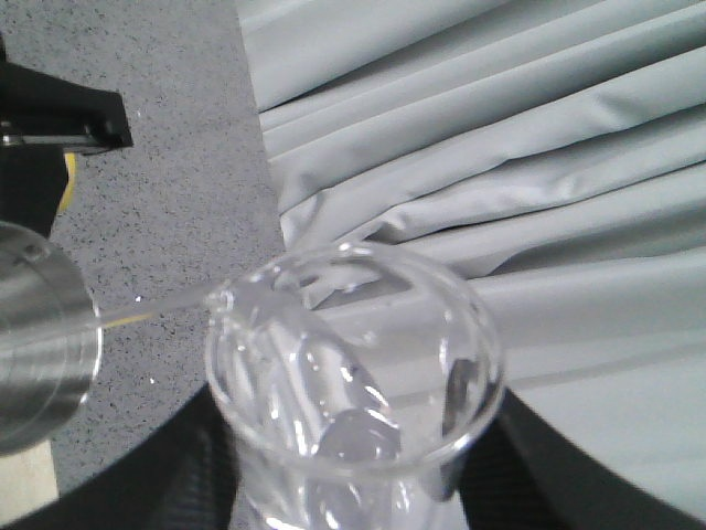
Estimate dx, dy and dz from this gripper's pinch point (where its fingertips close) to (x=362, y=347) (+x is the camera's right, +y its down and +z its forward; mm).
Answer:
(0, -12, -1)

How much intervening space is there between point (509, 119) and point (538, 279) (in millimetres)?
152

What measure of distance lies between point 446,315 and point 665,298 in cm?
43.2

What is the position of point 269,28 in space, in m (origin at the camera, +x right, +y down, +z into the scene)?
(-0.098, -0.253, 0.611)

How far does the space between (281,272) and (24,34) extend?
33.9 cm

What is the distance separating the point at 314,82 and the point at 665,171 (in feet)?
1.183

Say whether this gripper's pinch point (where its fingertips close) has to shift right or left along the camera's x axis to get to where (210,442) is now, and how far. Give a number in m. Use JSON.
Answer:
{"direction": "left", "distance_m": 0.024}

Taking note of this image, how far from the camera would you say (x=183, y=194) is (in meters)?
0.456

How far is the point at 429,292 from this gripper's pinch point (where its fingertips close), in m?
0.029

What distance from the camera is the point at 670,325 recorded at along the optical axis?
0.489 metres

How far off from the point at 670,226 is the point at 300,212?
0.362 m

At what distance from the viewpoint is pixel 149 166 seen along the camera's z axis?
42.4 cm

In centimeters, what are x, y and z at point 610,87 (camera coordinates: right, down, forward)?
(22.0, -14.3, 47.3)

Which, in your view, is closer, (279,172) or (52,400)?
(52,400)

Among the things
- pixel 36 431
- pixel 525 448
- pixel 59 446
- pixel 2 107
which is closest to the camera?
pixel 525 448

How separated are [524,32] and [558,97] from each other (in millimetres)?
68

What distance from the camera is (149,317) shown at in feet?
1.279

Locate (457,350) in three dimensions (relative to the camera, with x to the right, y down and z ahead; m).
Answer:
(0.021, 0.021, 0.114)

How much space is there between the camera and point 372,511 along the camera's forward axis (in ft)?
0.275

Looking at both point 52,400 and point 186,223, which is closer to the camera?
point 52,400

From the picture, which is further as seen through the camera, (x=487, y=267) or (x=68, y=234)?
(x=487, y=267)

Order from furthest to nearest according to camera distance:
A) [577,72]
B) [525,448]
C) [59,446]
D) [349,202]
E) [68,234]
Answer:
1. [349,202]
2. [577,72]
3. [68,234]
4. [59,446]
5. [525,448]

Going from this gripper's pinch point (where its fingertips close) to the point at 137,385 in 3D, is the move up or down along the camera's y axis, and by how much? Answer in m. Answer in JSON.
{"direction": "down", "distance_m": 0.057}

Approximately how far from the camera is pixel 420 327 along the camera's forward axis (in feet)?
0.395

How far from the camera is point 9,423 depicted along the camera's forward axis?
0.115 m

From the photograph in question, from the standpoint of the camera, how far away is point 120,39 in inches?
16.78

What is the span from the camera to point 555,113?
48.5cm
